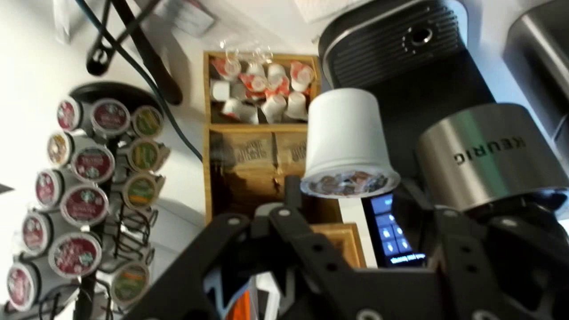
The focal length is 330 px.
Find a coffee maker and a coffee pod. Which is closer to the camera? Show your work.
Coffee maker: at (489, 153), depth: about 28.7 cm
Coffee pod: at (349, 129), depth: about 16.0 cm
Compare the depths: 16.0 < 28.7
Closer: coffee pod
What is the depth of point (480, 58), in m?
0.54
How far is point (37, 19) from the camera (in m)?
0.40
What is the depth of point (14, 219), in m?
0.85
